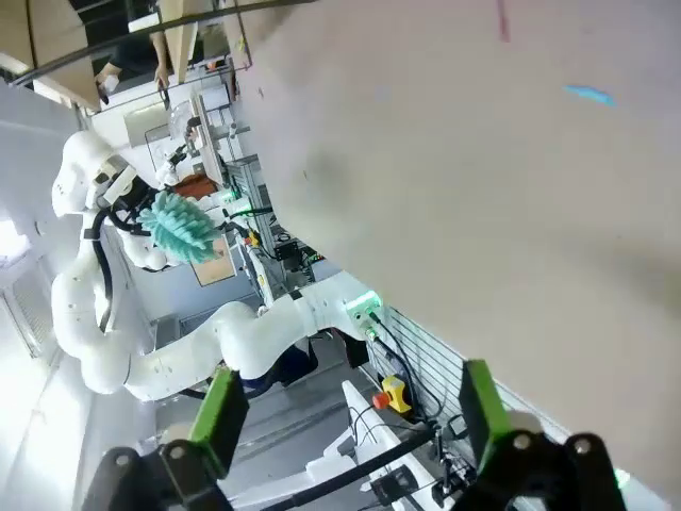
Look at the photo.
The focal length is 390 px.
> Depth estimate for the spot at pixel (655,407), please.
0.18 metres.
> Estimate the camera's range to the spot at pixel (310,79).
0.49 metres.
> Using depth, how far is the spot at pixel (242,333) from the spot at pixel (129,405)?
3.97 metres.
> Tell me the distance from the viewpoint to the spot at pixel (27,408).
1.91 metres.
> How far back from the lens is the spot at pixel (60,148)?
4.21 metres.
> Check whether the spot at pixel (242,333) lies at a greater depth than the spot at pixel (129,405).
No.
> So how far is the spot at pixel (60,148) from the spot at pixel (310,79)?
5.56 metres.
